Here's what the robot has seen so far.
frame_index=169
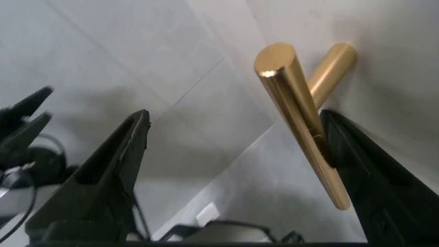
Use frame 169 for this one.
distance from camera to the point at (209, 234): 0.581 meters.
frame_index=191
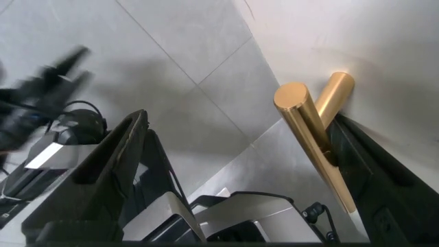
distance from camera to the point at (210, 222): 0.628 meters.
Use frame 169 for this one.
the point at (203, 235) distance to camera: 0.587 meters.
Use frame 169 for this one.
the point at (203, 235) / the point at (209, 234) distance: 0.016 meters.
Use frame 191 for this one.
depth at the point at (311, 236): 0.542 meters.
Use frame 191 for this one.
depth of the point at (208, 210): 0.658 meters.
